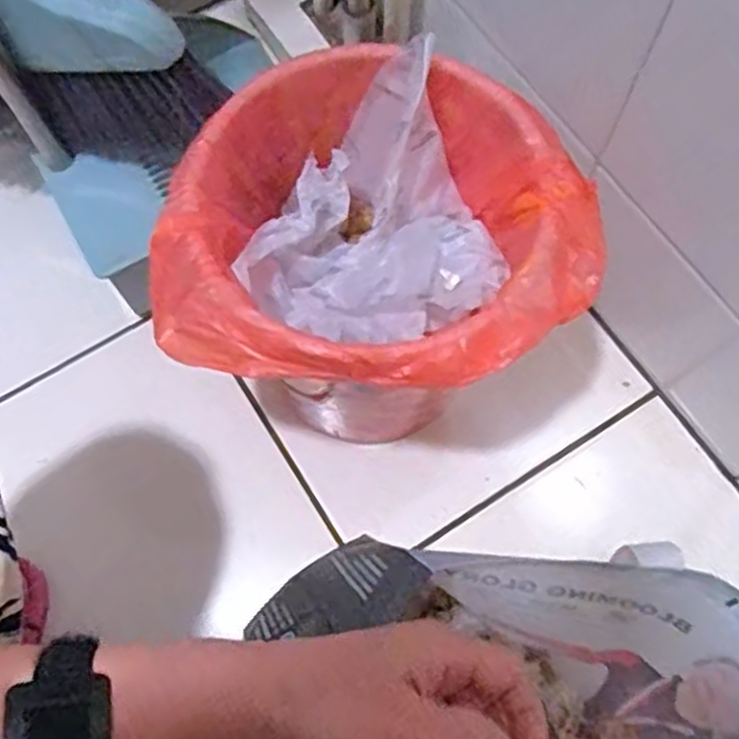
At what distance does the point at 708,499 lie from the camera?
0.64 metres

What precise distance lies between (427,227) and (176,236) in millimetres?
153

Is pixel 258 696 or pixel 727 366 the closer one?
pixel 258 696

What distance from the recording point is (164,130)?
60.9 cm

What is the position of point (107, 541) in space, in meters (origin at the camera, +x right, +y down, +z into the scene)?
(-0.213, 0.140, 0.615)

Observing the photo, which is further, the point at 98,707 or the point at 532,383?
the point at 532,383

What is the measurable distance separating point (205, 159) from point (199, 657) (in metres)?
0.29

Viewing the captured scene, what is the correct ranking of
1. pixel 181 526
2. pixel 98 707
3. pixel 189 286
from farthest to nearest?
pixel 181 526, pixel 189 286, pixel 98 707

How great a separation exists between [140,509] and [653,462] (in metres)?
0.43

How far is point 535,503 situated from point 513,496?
0.064 ft

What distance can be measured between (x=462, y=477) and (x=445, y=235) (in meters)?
0.24

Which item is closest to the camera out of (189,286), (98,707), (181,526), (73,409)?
(98,707)

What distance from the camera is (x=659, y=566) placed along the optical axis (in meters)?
0.41

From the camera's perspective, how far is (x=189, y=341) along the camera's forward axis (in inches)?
17.62

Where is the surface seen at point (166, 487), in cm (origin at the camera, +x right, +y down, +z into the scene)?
(-16.4, 9.5, 61.0)

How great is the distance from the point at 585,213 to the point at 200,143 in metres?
0.23

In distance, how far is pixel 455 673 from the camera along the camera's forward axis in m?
0.30

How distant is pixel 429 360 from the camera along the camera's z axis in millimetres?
413

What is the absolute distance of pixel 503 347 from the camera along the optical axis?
1.387ft

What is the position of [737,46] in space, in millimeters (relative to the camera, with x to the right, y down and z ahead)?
(334, -294, 699)

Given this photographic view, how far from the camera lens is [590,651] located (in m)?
0.51

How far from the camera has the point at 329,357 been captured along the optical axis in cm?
41.7

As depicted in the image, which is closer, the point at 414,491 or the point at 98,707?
the point at 98,707
